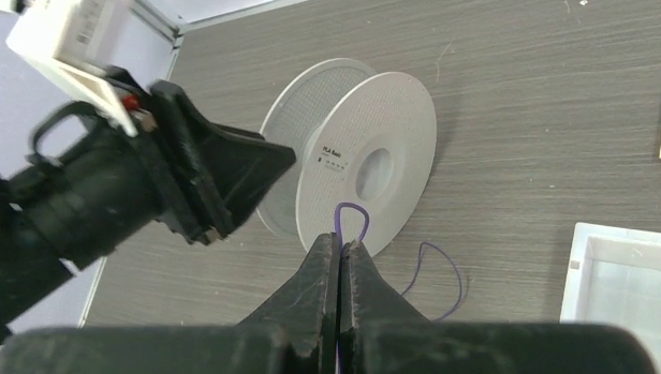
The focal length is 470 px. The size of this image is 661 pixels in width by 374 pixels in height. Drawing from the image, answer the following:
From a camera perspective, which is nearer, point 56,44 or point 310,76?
point 56,44

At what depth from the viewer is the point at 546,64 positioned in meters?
0.51

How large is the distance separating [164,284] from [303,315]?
2.187 ft

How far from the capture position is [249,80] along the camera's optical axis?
0.77m

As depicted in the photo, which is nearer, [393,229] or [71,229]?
[71,229]

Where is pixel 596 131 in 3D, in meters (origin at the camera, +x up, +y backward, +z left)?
(0.056, -0.455, -0.268)

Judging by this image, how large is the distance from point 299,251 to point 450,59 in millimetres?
307

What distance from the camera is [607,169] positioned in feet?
1.43

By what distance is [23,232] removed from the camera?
223 millimetres

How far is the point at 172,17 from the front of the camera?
0.96 meters

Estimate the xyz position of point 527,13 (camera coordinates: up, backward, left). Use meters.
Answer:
(0.208, -0.546, -0.236)

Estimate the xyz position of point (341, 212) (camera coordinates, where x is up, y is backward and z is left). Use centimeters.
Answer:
(-2.4, -42.7, -1.1)

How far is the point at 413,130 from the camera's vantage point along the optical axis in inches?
18.19

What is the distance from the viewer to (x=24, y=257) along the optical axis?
0.732 feet

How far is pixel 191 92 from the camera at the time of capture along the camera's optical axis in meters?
0.84

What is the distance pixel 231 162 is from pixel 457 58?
0.39 m

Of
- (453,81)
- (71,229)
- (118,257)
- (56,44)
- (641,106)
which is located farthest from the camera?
(118,257)

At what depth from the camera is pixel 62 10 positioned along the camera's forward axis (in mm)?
208

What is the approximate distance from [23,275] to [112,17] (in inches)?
5.13

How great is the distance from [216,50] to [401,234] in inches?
20.88

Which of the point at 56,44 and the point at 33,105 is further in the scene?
the point at 33,105

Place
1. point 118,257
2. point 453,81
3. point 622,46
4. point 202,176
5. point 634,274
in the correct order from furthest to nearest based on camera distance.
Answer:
point 118,257, point 453,81, point 622,46, point 634,274, point 202,176

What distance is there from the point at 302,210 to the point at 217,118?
17.43 inches
